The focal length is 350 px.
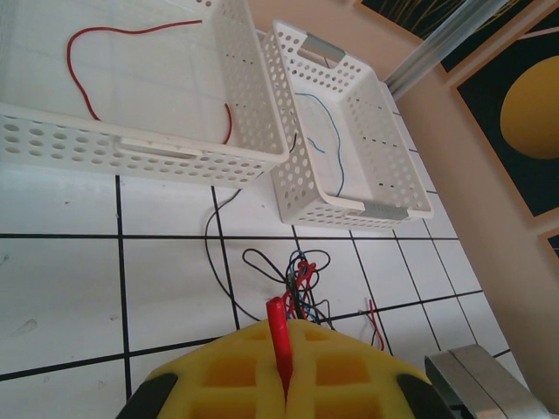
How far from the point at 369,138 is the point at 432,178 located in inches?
10.58

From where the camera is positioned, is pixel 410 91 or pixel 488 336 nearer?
pixel 488 336

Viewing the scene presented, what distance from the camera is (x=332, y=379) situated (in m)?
0.075

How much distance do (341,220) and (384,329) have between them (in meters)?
0.147

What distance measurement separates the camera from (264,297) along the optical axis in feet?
1.172

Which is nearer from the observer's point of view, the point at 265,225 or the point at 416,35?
the point at 265,225

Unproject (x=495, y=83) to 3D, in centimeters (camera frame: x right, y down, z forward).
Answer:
(42.5, -25.0, 66.7)

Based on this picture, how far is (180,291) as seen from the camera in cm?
31.2

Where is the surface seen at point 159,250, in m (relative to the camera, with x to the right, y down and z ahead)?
(-0.109, 0.036, 0.319)

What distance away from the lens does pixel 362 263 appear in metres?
0.466

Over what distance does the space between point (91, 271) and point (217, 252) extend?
0.116 metres

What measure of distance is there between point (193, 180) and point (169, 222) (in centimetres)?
5.4

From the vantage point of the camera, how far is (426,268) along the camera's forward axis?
544 millimetres

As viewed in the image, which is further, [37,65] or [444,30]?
[444,30]

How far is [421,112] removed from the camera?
789 mm

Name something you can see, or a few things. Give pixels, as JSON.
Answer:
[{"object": "red cable", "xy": [278, 327]}]

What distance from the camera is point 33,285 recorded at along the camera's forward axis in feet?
0.832

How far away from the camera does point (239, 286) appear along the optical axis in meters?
0.347
